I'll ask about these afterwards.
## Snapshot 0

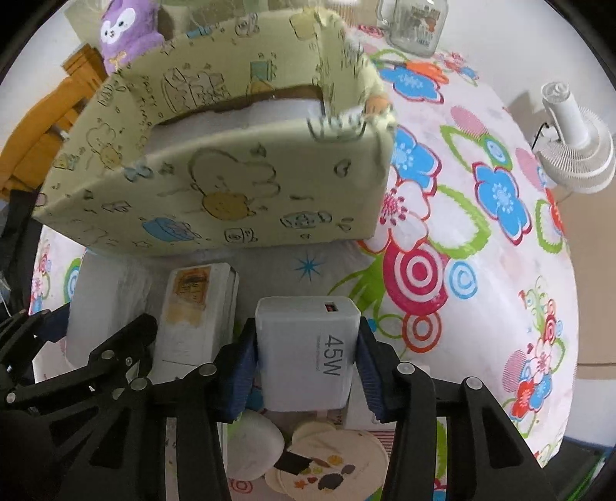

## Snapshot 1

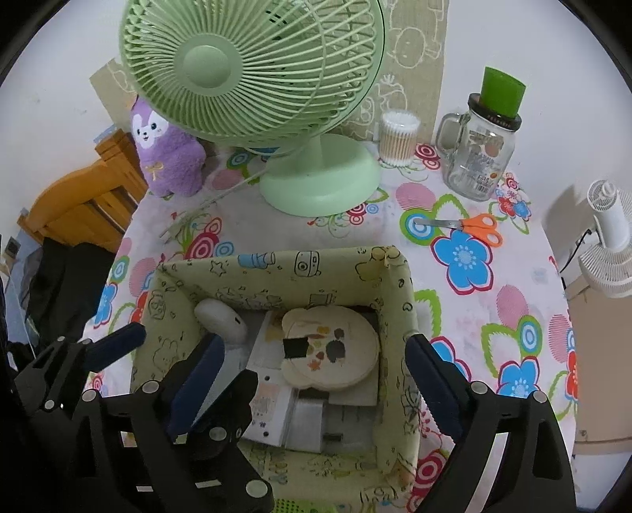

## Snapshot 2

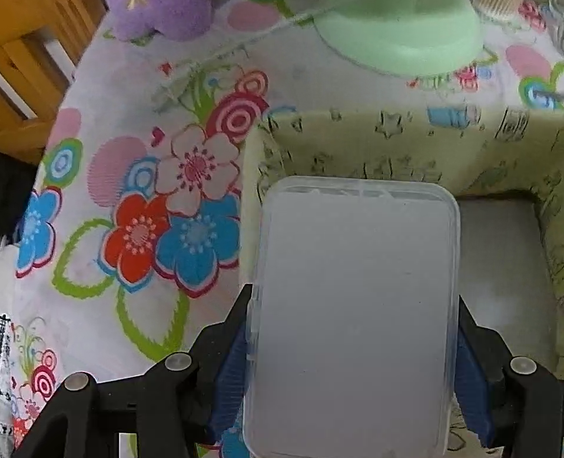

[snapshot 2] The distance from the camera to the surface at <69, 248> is 26.0 centimetres.
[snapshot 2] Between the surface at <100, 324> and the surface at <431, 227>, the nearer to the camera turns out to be the surface at <431, 227>.
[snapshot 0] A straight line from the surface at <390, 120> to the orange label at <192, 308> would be 12.7 centimetres long.
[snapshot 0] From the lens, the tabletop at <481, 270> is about 14.5 centimetres away.
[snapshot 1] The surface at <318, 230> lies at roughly 28.9 centimetres from the camera.
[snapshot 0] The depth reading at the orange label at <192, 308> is 11.9 centimetres.
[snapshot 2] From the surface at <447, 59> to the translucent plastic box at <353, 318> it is 28.3 centimetres.
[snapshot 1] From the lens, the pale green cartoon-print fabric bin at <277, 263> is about 16.0 centimetres away.
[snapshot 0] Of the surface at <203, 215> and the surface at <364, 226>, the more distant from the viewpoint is the surface at <364, 226>.
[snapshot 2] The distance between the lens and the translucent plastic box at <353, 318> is 9.1 centimetres.
